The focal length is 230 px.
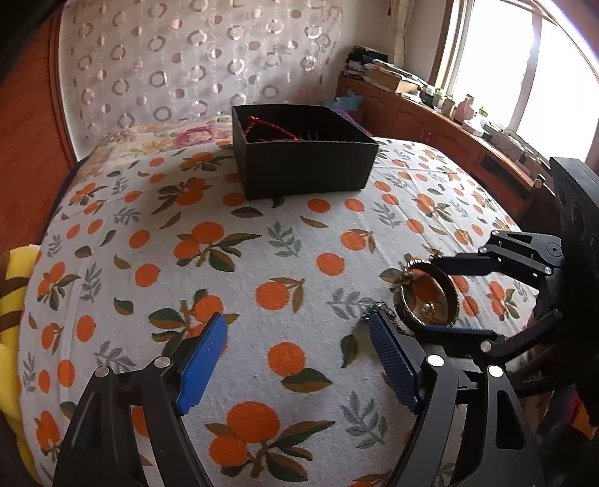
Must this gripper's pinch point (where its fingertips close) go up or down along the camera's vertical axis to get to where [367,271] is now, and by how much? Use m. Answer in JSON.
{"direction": "up", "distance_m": 0.023}

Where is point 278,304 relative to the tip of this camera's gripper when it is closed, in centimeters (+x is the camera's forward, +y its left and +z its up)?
(1.2, 1.3, 0.4)

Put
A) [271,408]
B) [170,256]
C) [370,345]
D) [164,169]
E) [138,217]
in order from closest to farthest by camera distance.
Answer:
[271,408] → [370,345] → [170,256] → [138,217] → [164,169]

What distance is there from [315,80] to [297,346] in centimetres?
221.6

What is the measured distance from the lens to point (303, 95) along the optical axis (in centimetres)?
171.9

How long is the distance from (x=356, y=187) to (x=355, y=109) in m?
1.80

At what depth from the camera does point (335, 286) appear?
0.16 m

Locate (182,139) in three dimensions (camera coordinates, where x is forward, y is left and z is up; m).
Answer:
(0.849, 0.525, 0.518)

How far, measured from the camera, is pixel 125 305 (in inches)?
4.83

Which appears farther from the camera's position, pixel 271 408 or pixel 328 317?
pixel 328 317

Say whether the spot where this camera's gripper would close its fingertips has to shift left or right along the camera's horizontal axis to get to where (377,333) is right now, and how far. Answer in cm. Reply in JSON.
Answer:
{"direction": "right", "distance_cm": 3.8}

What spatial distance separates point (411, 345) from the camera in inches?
3.17

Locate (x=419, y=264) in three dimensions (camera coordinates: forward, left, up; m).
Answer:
(0.163, -0.094, -0.008)

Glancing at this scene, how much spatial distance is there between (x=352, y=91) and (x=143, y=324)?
7.226ft

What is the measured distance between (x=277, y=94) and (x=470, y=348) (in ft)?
7.06

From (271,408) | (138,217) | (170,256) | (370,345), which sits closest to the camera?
(271,408)

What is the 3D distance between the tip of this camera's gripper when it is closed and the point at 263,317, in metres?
0.02

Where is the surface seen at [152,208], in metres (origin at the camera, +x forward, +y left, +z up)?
(0.183, 0.138, 0.044)

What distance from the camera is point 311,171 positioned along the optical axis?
0.643 ft

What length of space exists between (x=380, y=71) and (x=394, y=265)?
1892mm

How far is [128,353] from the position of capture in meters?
0.10

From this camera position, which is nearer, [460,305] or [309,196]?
[460,305]

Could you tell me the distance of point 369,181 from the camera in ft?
0.83

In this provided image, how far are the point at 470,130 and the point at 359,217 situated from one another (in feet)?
4.61

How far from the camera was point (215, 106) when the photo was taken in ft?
5.08

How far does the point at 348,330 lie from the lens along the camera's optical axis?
0.447 ft
